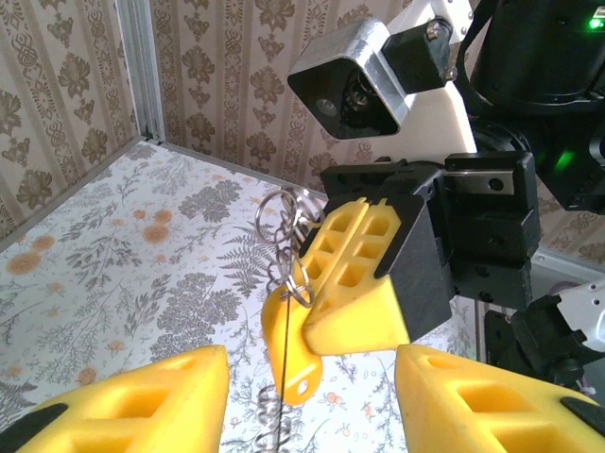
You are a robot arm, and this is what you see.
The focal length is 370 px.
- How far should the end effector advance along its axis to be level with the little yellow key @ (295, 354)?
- 3.2 centimetres
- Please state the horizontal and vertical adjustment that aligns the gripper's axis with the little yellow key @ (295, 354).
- 0.6 centimetres to the left / 3.0 centimetres down
